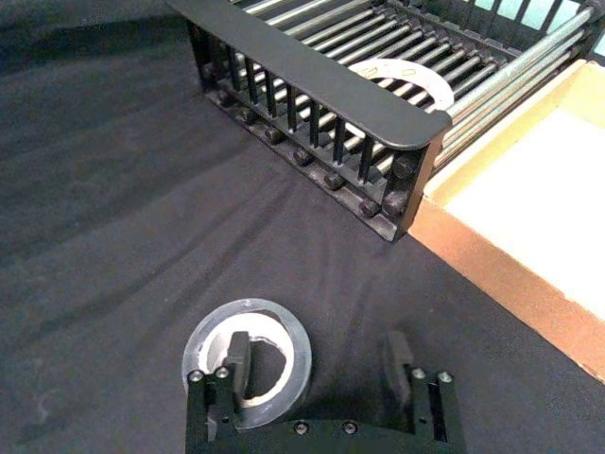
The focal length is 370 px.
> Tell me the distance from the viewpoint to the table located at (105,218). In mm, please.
~251 mm
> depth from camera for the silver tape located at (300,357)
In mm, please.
~170 mm
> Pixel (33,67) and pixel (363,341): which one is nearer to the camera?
pixel (363,341)
